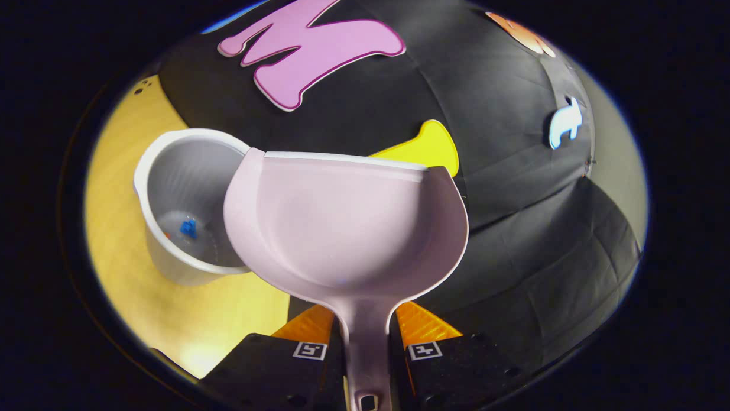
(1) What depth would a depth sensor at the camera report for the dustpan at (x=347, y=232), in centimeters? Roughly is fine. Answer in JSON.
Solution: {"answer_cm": 16}
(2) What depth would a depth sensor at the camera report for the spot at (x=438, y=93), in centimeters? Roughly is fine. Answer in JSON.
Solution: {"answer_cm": 39}
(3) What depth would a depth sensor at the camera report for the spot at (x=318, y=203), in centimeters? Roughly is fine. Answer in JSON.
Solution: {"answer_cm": 16}
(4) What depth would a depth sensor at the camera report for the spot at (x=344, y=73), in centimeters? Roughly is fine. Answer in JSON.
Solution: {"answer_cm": 35}
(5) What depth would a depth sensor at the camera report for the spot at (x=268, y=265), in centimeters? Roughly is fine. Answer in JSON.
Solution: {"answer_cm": 12}
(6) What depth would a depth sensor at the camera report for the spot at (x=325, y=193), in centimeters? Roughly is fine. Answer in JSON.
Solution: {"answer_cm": 16}
